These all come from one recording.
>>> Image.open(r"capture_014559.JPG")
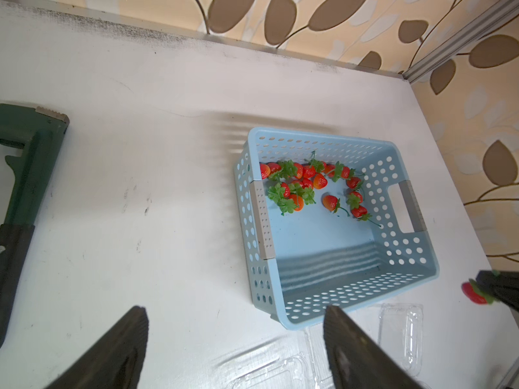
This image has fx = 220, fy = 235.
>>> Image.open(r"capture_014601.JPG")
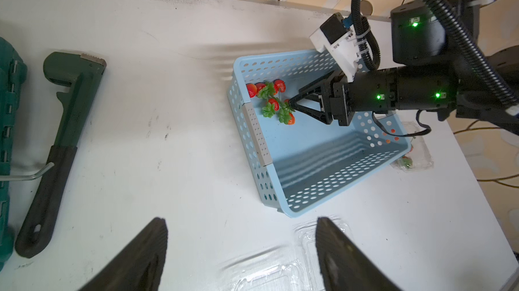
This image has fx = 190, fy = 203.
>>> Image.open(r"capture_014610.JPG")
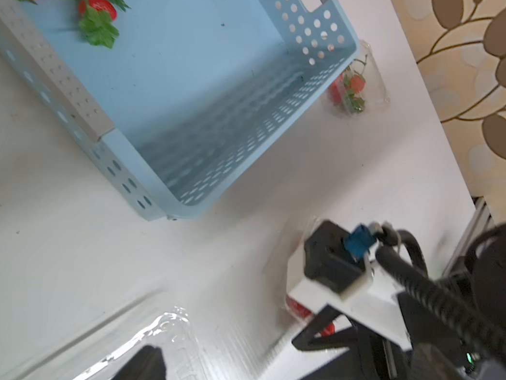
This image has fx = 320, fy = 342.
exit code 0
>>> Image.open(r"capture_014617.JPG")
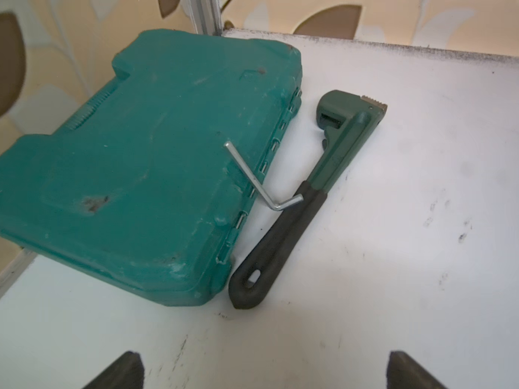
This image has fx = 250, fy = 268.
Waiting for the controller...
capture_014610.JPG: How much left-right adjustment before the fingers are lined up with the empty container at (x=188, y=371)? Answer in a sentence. It comes to 0.077 m left.
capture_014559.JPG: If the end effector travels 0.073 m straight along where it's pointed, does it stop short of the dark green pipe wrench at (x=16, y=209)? Yes.
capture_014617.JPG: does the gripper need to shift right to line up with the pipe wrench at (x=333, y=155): Yes.
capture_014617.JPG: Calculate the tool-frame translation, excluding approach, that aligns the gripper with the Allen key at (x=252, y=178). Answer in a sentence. The move is 0.008 m left and 0.035 m up.
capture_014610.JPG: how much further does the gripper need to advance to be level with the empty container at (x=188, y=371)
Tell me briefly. Looks like 0.096 m.
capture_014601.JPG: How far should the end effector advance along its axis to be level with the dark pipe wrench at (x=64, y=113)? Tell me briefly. 0.152 m or so.
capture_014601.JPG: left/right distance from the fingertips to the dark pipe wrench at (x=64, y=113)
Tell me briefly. 0.219 m left, roughly.
